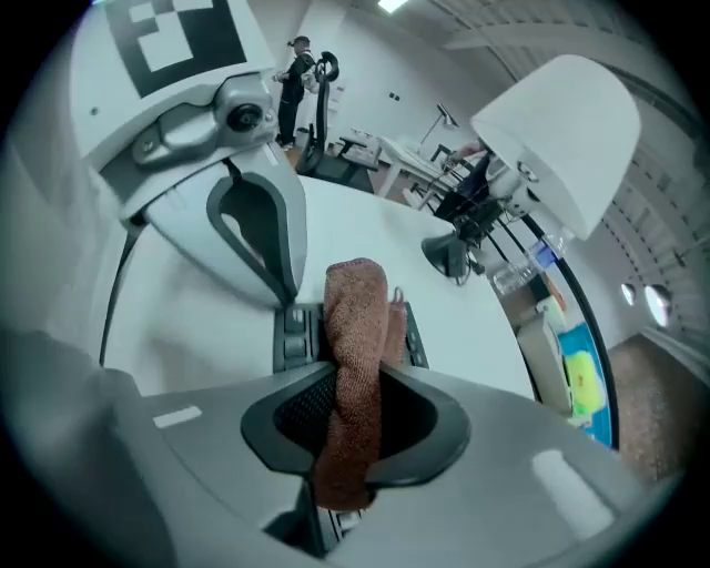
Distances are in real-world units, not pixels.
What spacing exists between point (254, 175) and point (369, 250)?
164 millimetres

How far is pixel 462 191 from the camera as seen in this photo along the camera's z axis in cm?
94.2

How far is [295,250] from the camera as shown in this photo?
0.368 feet

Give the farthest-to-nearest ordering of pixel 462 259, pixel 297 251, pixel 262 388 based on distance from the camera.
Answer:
pixel 462 259 > pixel 297 251 > pixel 262 388

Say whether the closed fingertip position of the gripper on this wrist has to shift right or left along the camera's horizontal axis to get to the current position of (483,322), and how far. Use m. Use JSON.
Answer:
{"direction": "right", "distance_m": 0.217}

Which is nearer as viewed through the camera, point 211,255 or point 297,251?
point 211,255

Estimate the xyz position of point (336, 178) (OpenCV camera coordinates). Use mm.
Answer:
(-129, -647, 960)

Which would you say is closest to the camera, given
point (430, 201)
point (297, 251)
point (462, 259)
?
point (297, 251)

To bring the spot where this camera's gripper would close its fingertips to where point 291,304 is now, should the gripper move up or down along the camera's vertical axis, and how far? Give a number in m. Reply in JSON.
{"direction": "up", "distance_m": 0.034}

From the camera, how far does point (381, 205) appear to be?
0.314 meters

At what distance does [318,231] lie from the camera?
0.207 metres

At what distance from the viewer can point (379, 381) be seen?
92 millimetres

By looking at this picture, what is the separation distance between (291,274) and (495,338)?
0.319 meters

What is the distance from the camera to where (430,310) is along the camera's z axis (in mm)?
204

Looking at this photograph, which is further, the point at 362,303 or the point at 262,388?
the point at 362,303

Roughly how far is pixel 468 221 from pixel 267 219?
0.884 feet

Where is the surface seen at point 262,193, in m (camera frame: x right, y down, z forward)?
(-0.059, -0.054, 0.090)

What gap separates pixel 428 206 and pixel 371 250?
2.338 metres

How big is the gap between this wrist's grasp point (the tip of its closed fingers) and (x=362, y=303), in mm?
39

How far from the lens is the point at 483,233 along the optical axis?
223 millimetres

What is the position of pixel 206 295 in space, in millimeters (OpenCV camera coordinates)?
(-129, 13, 115)

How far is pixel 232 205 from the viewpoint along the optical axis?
0.311 feet

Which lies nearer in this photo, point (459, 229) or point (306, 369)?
point (306, 369)

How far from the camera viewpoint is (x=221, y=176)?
0.221 ft

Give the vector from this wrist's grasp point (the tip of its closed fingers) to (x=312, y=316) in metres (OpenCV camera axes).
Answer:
(-0.028, -0.025, 0.019)

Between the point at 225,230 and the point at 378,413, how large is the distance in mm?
137

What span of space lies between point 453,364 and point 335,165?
1318 millimetres
